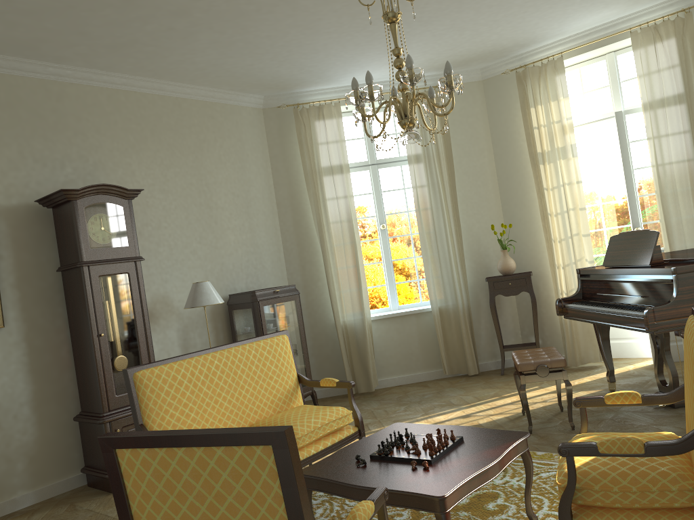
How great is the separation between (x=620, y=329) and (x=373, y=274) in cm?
291

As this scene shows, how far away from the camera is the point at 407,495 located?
2.61 meters

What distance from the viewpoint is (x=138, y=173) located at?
5.79 metres

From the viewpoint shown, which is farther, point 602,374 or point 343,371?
point 343,371

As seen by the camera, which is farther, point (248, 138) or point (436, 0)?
point (248, 138)

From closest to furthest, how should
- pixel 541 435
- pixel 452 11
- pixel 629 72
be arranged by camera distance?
pixel 541 435, pixel 452 11, pixel 629 72

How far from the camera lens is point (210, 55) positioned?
5.52 meters

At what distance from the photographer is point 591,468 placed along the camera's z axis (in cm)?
237

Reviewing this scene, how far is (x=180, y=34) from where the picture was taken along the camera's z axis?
499 centimetres

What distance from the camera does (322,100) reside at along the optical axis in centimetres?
699

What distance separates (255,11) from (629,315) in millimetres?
3691

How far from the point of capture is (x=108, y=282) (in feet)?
16.2

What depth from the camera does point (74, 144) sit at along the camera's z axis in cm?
535

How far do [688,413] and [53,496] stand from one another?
464 centimetres

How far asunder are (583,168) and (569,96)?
2.79 feet

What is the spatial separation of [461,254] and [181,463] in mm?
5685

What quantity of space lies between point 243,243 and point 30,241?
7.37ft

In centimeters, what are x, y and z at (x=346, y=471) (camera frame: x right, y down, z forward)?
(0, 104, 296)

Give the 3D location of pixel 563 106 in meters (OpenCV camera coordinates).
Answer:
(2.37, -1.68, 6.58)

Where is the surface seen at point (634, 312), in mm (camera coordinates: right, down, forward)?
(2110, 385, 4408)

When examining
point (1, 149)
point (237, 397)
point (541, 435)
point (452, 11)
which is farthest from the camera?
point (452, 11)

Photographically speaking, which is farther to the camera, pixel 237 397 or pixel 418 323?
pixel 418 323

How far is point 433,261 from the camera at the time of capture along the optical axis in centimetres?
710
